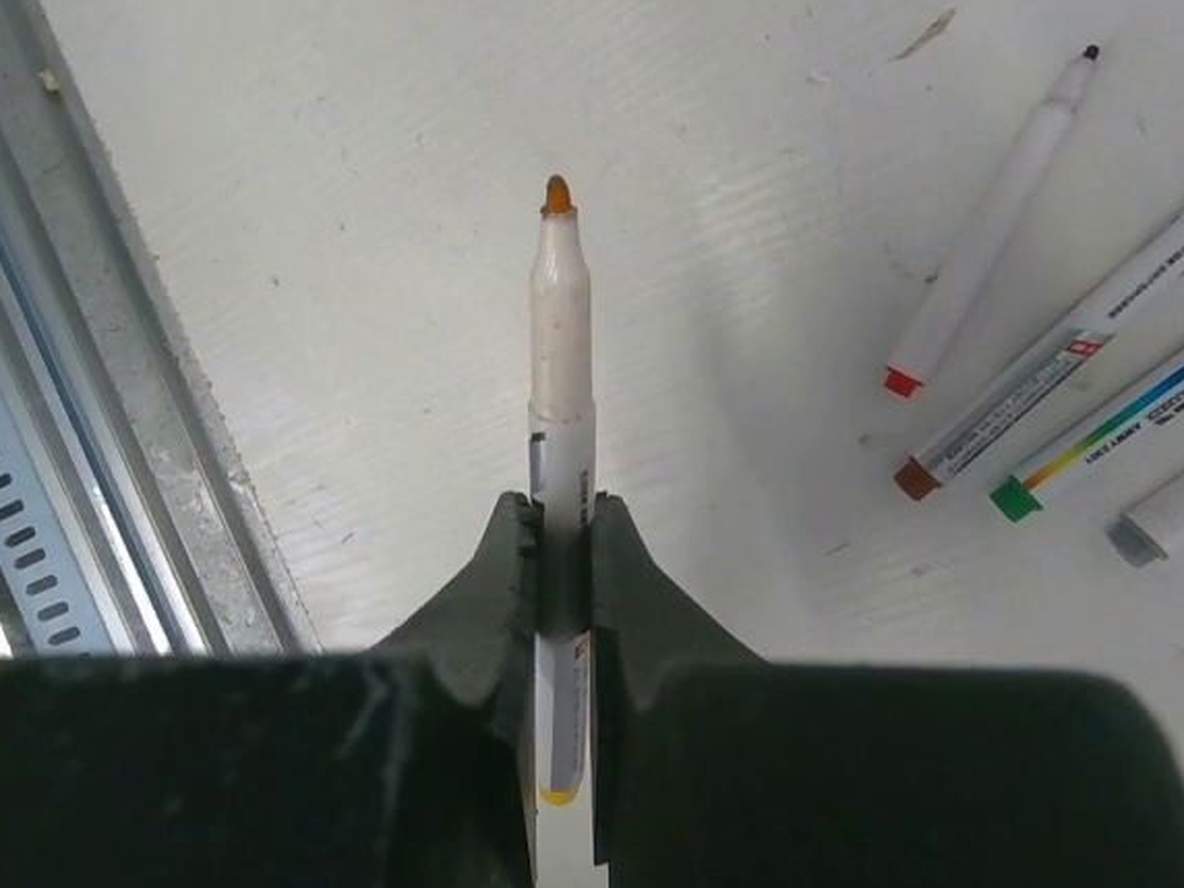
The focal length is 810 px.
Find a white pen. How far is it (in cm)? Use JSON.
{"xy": [980, 245], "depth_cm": 18.9}
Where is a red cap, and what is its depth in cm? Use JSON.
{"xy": [897, 381], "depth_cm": 19.6}
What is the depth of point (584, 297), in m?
0.11
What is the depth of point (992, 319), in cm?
19.3
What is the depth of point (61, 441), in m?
0.29
